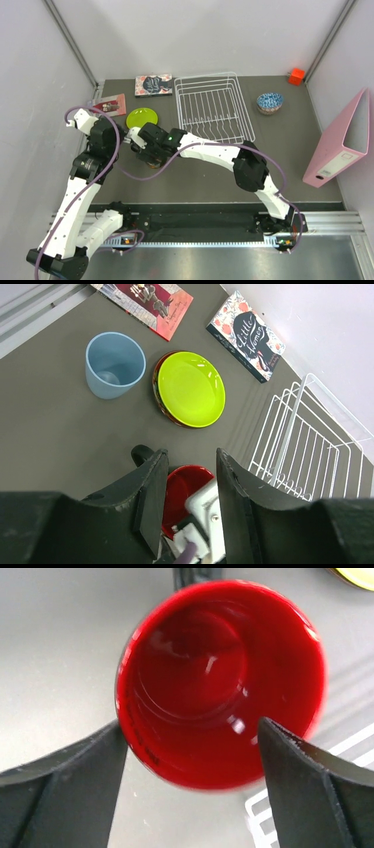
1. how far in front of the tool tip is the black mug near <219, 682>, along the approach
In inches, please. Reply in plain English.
2.2 inches forward.
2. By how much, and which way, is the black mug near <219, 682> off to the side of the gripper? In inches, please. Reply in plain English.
Close to 0.7 inches right.
